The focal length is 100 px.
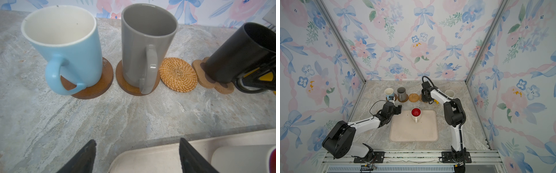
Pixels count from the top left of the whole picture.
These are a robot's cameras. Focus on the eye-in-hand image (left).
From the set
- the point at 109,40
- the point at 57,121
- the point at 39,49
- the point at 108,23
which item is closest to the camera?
the point at 39,49

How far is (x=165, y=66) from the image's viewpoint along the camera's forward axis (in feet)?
0.862

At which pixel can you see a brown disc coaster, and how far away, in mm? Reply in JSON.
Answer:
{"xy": [95, 89], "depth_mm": 200}

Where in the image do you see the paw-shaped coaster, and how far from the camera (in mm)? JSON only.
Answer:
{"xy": [200, 71], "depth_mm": 270}

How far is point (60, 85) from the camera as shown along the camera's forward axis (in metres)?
0.107

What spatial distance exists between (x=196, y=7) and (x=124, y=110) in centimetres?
47.3

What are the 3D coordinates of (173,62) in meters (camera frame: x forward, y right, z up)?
(0.275, 0.106, 0.071)

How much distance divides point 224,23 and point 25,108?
74.2 cm

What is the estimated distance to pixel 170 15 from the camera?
14.8 cm

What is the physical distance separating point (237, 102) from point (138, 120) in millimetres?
259

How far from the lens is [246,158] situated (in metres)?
0.121

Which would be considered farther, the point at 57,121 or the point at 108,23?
the point at 108,23

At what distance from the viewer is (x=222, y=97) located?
24.6 centimetres

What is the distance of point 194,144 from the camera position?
17.8 centimetres

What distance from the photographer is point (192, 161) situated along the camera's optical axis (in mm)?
70

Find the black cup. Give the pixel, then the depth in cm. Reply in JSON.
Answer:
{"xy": [239, 52], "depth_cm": 19.5}

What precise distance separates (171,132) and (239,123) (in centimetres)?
16.5

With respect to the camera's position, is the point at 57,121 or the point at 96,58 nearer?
the point at 96,58

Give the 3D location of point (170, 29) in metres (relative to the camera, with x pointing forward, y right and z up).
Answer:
(0.149, 0.053, 0.085)

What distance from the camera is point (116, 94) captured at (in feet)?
0.695
